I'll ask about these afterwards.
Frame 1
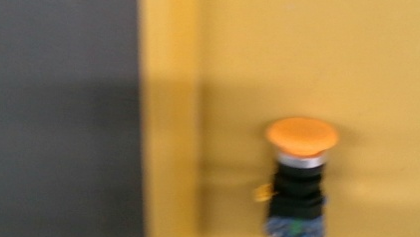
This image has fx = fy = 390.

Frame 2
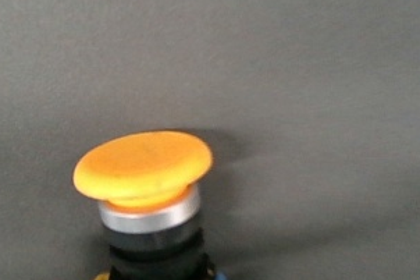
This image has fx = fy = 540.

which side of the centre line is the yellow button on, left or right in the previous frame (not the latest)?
right
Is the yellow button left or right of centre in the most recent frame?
left
